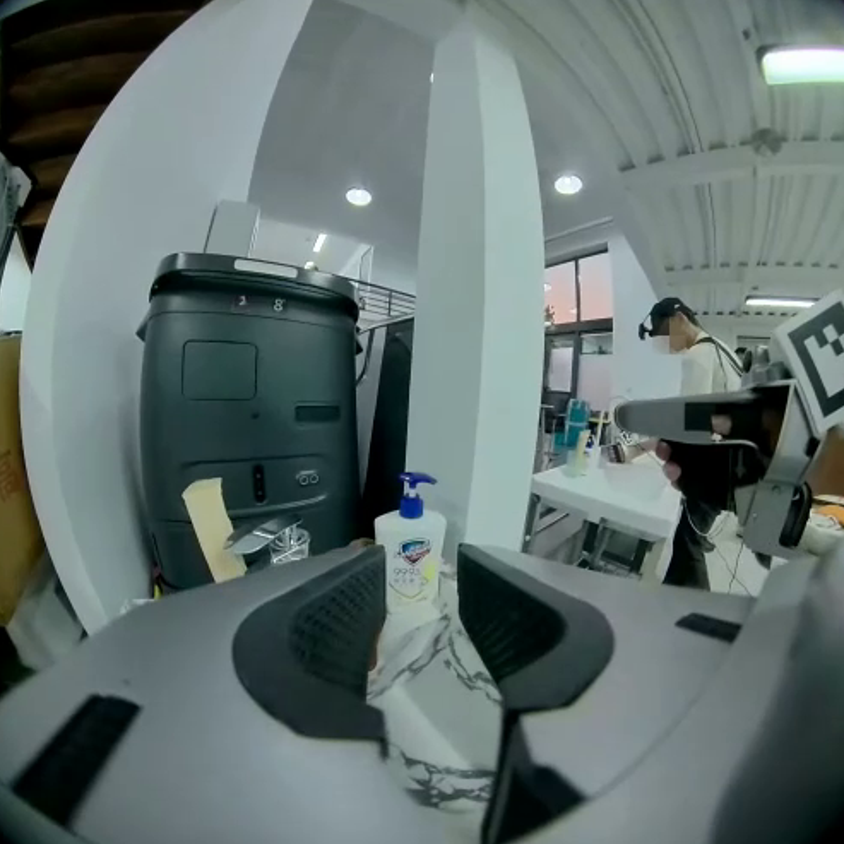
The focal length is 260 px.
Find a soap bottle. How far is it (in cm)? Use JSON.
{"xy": [411, 534], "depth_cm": 29.3}
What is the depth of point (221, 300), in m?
0.44
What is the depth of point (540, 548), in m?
1.06
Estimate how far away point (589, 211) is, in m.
3.72
